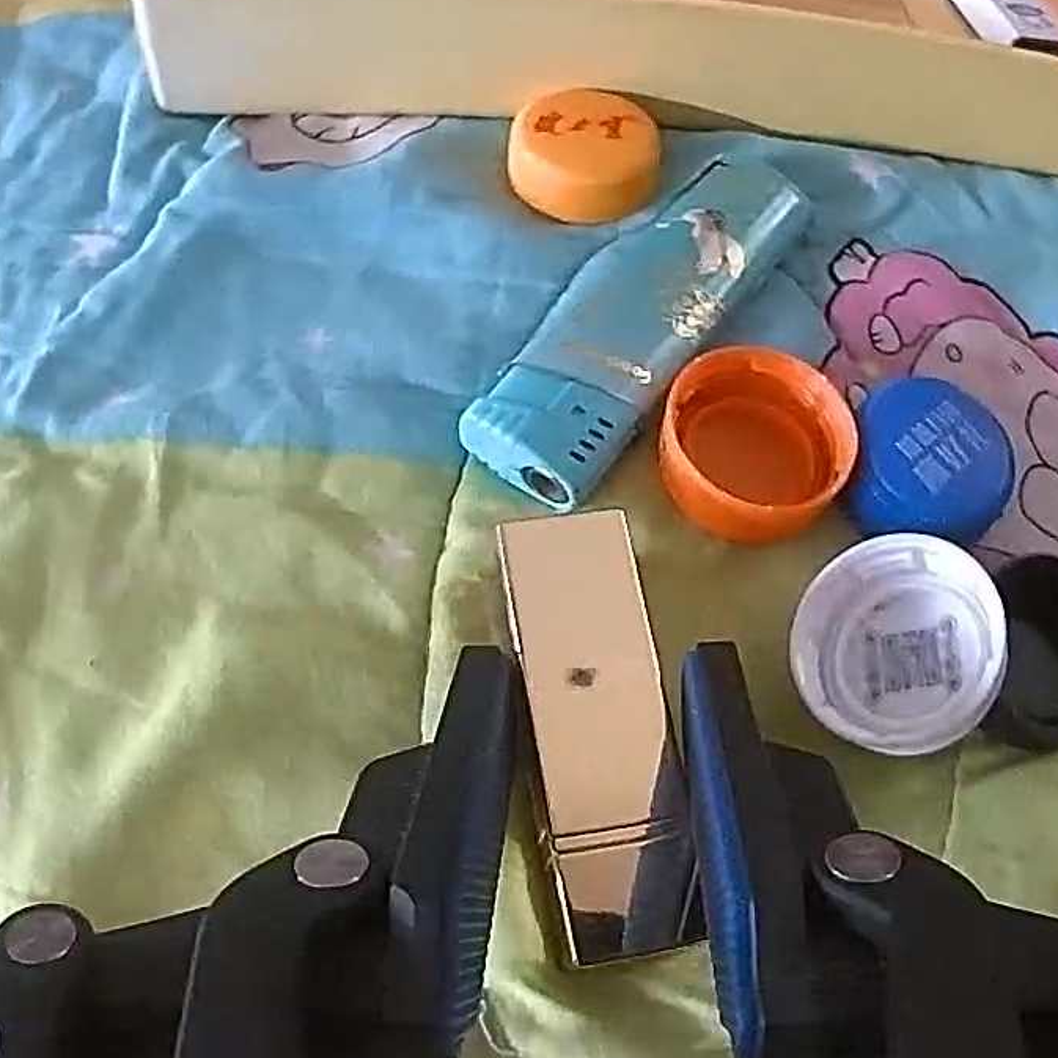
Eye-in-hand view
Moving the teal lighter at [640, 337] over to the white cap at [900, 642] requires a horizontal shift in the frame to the right.
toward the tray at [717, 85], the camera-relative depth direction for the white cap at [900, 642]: farther
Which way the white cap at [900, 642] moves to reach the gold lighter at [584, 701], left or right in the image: left.
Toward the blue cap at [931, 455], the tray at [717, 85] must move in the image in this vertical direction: down.
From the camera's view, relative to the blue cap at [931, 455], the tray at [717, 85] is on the left.
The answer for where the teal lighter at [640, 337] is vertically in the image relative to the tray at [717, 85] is down.
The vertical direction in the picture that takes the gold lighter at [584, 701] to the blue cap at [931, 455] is up.
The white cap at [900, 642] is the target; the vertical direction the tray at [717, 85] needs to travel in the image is down.
